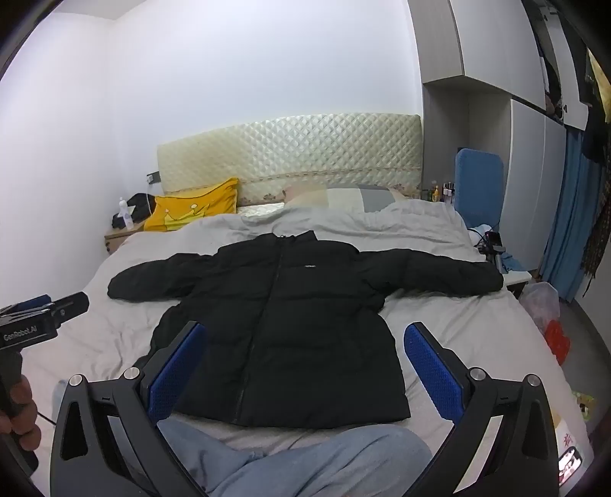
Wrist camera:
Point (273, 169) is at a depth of 129.0cm.
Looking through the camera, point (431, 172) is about 125.7cm away.
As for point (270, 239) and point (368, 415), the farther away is point (270, 239).
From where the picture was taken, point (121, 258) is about 88.0cm away.
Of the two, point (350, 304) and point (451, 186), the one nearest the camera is point (350, 304).
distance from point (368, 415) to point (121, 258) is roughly 116.6cm
